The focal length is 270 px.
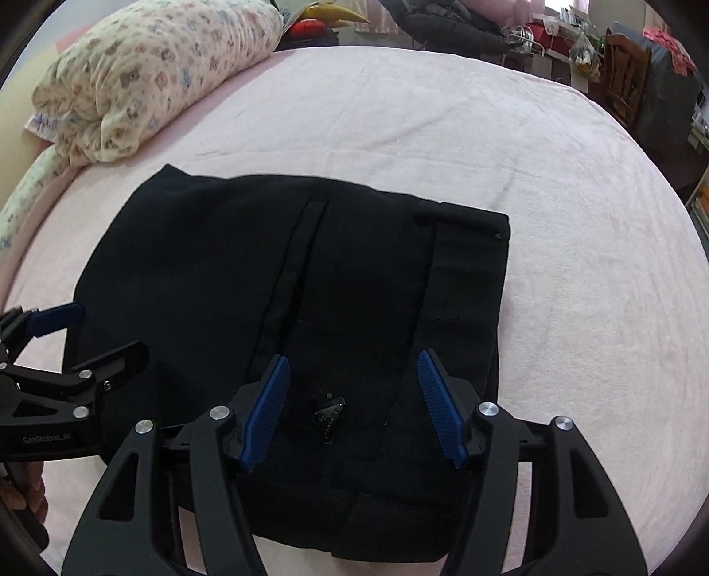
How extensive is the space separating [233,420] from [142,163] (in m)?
0.479

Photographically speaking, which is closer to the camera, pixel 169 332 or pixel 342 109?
pixel 169 332

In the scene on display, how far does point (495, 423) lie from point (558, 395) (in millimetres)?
125

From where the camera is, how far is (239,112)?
14.34 inches

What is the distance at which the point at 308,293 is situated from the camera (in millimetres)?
136

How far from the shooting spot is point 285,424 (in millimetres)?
113

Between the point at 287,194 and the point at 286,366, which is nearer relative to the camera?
the point at 286,366

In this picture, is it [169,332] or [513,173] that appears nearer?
[169,332]

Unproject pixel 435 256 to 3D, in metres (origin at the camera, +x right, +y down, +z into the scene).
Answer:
(0.042, -0.016, 0.135)

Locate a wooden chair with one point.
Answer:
(625, 75)

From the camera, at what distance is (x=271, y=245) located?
14.5 centimetres

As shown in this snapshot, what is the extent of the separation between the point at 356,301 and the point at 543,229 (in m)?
0.202

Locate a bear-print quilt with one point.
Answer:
(155, 75)

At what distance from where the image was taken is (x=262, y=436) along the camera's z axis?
0.247ft

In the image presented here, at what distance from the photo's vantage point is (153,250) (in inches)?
6.08

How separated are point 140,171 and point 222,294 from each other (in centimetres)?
36.8

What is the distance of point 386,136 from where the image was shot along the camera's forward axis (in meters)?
0.290

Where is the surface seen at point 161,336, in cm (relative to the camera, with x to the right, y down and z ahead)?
(-11.8, 3.0, 13.6)

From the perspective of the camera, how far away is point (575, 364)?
0.474 ft

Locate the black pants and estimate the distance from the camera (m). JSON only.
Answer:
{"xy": [288, 337], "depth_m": 0.130}

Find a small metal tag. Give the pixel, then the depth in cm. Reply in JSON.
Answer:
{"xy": [330, 412], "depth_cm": 11.4}

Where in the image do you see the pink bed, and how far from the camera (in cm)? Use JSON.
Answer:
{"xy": [554, 222], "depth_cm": 21.3}
